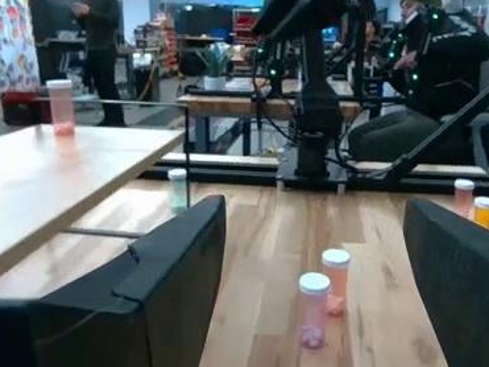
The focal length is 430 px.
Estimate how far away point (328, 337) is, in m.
0.387
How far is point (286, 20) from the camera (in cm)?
60.4
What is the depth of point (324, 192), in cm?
75.5
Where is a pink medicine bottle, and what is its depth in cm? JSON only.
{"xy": [315, 284], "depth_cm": 36.1}
